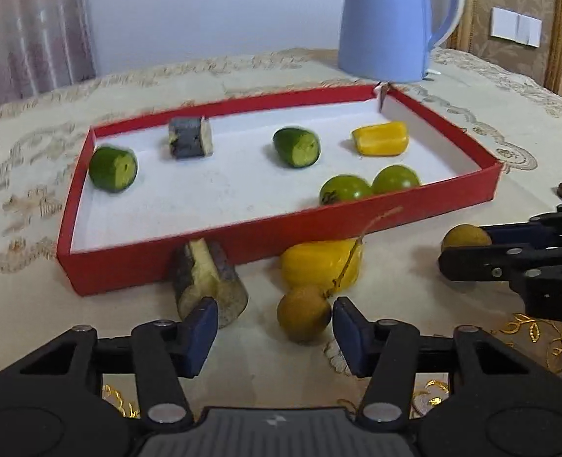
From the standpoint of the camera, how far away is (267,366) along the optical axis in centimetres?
16.0

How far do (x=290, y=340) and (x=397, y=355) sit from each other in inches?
3.79

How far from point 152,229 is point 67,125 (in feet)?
0.928

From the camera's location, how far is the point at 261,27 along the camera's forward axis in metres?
1.093

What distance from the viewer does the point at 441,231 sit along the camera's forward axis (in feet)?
0.778

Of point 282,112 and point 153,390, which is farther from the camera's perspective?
point 282,112

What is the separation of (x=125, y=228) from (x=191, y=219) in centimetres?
4.8

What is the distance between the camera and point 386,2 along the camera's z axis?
1.503 feet

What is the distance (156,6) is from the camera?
3.424ft

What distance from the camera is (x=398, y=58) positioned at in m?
0.505

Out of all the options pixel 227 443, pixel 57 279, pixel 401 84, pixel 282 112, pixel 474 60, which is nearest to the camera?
pixel 227 443

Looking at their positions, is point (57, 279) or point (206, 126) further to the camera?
point (206, 126)

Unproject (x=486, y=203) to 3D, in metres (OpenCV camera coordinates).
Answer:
(0.165, -0.019, 0.263)

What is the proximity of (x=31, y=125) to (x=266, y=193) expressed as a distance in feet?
1.281

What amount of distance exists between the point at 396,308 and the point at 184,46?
123.1 centimetres

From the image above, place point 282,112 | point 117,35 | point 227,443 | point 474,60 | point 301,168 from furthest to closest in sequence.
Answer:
point 117,35
point 474,60
point 282,112
point 301,168
point 227,443

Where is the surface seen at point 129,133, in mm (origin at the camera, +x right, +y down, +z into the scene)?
(-143, -89, 318)

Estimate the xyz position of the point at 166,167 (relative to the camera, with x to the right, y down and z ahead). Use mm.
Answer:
(-97, -51, 300)

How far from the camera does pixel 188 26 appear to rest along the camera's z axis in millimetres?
1092

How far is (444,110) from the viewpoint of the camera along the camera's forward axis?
16.54 inches

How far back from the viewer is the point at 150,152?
0.323m

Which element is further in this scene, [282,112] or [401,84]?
[401,84]

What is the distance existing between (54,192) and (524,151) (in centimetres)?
48.6
